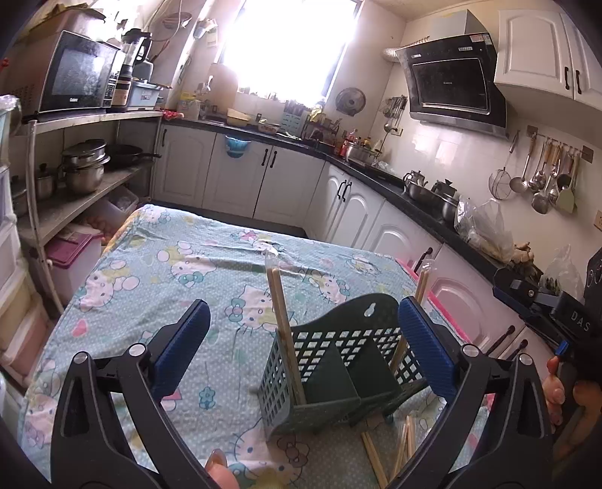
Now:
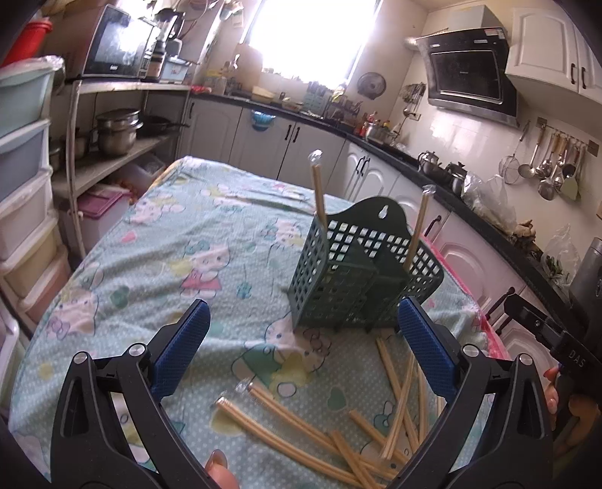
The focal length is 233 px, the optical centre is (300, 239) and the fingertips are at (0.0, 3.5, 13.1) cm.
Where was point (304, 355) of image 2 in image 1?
[278, 470]
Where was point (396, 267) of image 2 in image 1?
[383, 368]
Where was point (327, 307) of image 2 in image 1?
[303, 422]
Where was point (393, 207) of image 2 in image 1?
[382, 302]
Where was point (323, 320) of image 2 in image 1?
[299, 429]
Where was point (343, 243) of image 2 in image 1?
[317, 350]
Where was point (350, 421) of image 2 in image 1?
out of view
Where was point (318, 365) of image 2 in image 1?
[294, 478]
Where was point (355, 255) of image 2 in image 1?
[330, 362]
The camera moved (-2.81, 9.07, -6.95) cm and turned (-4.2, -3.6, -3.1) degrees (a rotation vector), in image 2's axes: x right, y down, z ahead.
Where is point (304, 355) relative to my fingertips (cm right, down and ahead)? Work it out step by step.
In image 1: (278, 470)
Lens distortion: too large to triangulate
Depth ≈ 22.8 cm
Right of the camera ≈ 0.4 cm
Down from the camera ≈ 12.4 cm
From the fingertips = (right, down, depth) − fingertips = (0.4, 12.4, 22.8) − (0.0, 3.5, 13.1) = (0.4, 8.9, 9.7) cm
Between the fingers? no
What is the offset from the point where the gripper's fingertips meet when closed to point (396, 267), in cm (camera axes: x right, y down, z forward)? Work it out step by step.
In image 1: (383, 368)
Lens distortion: too large to triangulate
Depth ≈ 26.7 cm
Right of the camera ≈ 11.8 cm
Down from the camera ≈ 3.4 cm
From the fingertips = (right, down, depth) − fingertips = (11.8, 3.4, 26.7) − (0.0, 3.5, 13.1) = (11.8, -0.1, 13.6) cm
Between the fingers? no
